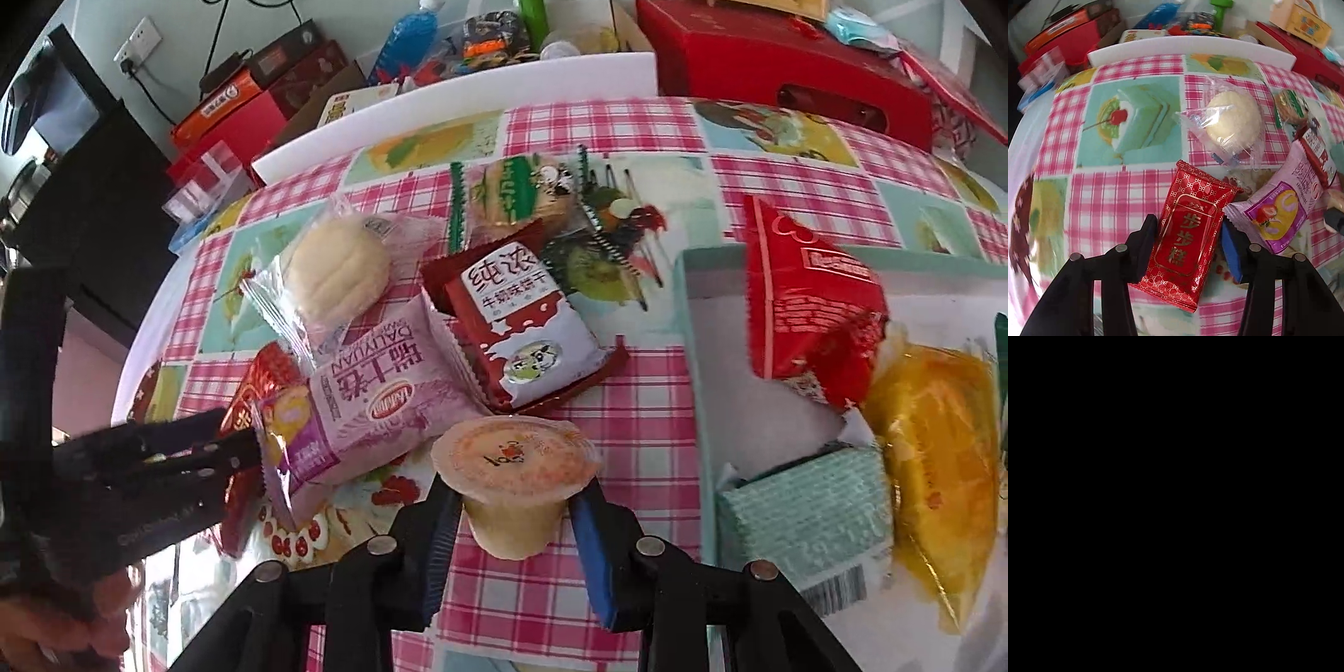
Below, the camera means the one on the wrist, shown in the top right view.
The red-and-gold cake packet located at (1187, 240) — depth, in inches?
Maybe 4.1 in.
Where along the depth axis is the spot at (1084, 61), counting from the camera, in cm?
Around 21.1 cm.
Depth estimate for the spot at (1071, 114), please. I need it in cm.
Depth: 16.5 cm.
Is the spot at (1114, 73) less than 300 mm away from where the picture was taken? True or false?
True.
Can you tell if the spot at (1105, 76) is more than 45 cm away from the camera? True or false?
False.
